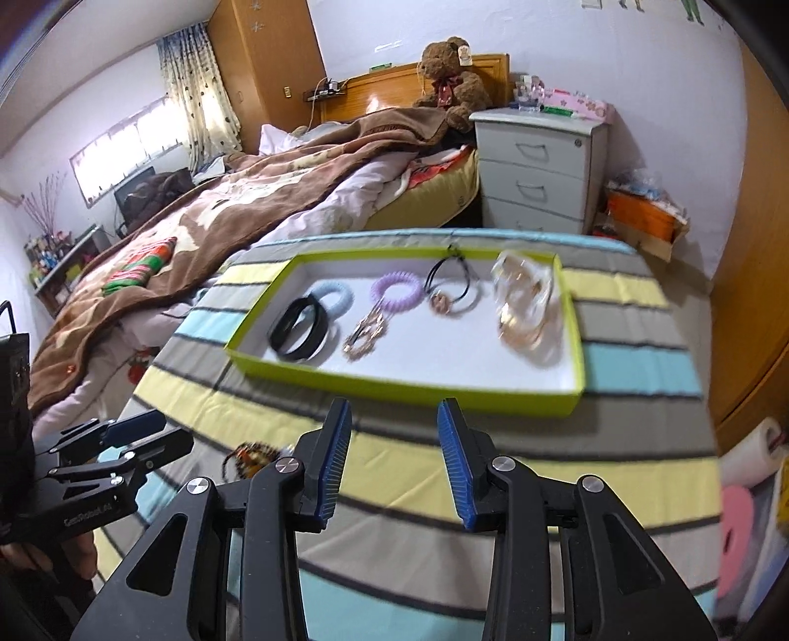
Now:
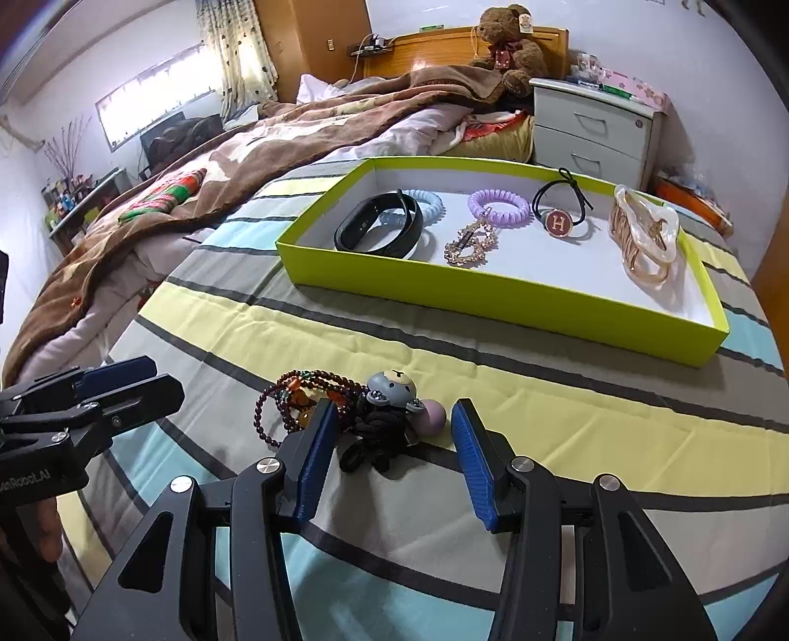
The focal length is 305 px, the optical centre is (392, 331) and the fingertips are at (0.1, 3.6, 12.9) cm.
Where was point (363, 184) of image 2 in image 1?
[292, 280]
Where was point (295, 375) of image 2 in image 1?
[245, 445]
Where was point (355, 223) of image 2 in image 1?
[280, 325]
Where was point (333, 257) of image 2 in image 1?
[261, 364]
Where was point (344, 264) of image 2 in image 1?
[269, 368]
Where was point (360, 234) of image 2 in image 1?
[286, 333]
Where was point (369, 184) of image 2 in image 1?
[299, 275]
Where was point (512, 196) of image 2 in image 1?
[409, 277]
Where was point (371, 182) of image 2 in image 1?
[301, 273]
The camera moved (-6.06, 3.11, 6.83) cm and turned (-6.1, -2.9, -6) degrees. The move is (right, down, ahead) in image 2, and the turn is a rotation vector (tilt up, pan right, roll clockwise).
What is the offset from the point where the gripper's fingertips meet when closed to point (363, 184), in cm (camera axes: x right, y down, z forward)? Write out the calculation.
In image 1: (292, 280)
Lens distortion: too large to triangulate
Depth ≈ 25.2 cm
Right of the camera ≈ -2.6 cm
Down from the camera ≈ -13.3 cm
Offset = (right, down, depth) - fingertips = (-2.6, -13.3, 25.2) - (0.1, 3.6, 12.9) = (-2.7, -16.9, 12.3) cm
Between the fingers? no
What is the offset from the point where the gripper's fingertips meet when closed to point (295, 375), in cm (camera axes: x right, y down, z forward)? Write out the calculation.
In image 1: (245, 445)
Lens distortion: too large to triangulate
Depth ≈ 13.4 cm
Right of the camera ≈ -4.4 cm
Down from the camera ≈ 2.0 cm
Offset = (right, down, depth) - fingertips = (-4.4, 2.0, 13.4) - (0.1, 3.6, 12.9) = (-4.5, -1.6, 0.5) cm
Between the fingers? maybe
